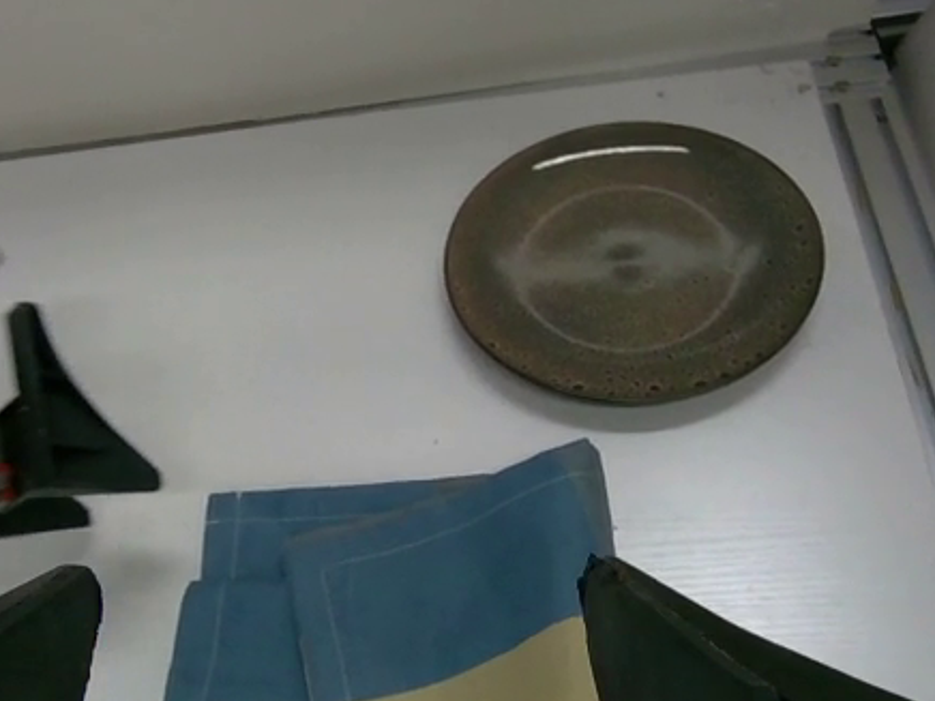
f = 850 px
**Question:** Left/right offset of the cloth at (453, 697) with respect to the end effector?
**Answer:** About 0.049 meters right, I think.

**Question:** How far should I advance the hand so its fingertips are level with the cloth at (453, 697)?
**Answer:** Still 0.108 meters.

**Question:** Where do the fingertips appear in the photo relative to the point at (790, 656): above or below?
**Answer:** The fingertips appear above the point at (790, 656) in the photo.

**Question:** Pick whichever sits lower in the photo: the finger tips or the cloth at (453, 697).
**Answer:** In the photo, the cloth at (453, 697) appears lower than the finger tips.

